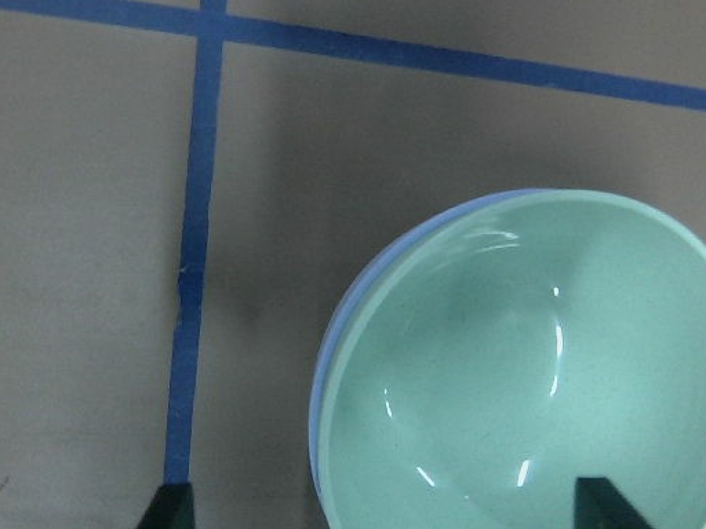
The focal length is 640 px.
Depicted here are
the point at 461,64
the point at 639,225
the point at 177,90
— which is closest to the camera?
the point at 639,225

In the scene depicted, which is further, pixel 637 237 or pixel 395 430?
pixel 395 430

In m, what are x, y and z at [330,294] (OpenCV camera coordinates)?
(-0.009, 0.012, 0.264)

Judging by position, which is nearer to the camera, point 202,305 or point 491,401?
point 202,305

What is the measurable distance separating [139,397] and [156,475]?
1.34 inches

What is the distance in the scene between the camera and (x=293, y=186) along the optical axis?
0.26 m

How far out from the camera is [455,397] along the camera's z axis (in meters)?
0.27

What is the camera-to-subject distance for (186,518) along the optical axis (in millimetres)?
141

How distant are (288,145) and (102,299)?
0.09 metres

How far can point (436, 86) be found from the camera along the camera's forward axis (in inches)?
10.39

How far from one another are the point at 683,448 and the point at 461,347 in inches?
3.49

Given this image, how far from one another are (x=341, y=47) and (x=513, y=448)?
18.2 cm

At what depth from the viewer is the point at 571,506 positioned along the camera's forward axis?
0.839 ft

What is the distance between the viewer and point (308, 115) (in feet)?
0.83

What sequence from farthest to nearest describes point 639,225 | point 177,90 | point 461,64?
point 461,64, point 177,90, point 639,225

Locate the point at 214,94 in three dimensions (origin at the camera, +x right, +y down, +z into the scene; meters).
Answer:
(-0.053, -0.065, 0.244)

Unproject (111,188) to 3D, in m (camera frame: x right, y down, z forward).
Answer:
(-0.092, -0.029, 0.240)

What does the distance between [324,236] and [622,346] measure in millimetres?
127

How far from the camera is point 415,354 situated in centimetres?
26.3

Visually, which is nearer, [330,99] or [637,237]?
[637,237]

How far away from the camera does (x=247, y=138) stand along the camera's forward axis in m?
0.25

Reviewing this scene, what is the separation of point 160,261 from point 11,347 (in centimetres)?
6.5

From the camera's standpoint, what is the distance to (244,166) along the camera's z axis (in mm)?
250
